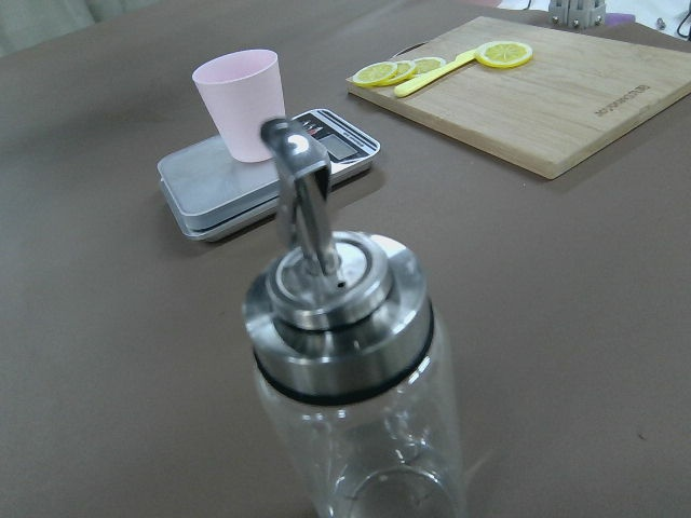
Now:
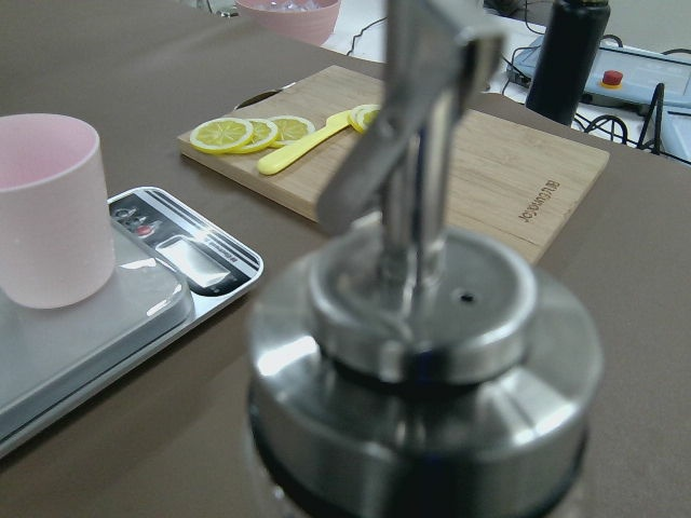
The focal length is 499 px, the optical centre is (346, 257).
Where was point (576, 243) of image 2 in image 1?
[650, 134]
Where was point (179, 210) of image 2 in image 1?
[335, 120]
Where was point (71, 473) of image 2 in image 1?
[255, 246]
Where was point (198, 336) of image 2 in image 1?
[333, 190]
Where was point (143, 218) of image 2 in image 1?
[312, 126]
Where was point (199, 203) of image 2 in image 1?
[353, 120]
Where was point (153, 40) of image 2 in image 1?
[347, 18]
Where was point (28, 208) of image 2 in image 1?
[239, 93]
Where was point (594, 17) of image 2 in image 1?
out of view
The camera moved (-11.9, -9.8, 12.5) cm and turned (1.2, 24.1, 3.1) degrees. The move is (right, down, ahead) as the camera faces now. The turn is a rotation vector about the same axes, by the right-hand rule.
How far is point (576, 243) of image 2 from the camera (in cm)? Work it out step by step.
Same point in image 1: (650, 134)
Lens distortion: small
Without the rotation = (650, 134) rotated by (-1.2, -24.1, -3.1) degrees = (403, 152)
Shift in x = 403 - 576 = -173 px
Pixels from centre = 403 - 346 = 57 px
Depth = (focal length · move right - pixels from centre · move ahead) / shift = (499 · (-11.9) - 57 · 12.5) / (-173) = (-5938.1 - 712.5) / (-173) = -6650.6 / (-173) = 38.4 cm
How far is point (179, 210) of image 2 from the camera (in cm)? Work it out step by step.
Same point in image 1: (335, 120)
Lens distortion: small
Without the rotation = (335, 120) rotated by (-1.2, -24.1, -3.1) degrees = (102, 124)
Shift in y = 124 - 210 = -86 px
Pixels from centre = 124 - 257 = -133 px
Depth = (focal length · move down - pixels from centre · move ahead) / shift = (499 · (-9.8) - (-133) · 12.5) / (-86) = (-4890.2 - (-1662.5)) / (-86) = -3227.7 / (-86) = 37.5 cm
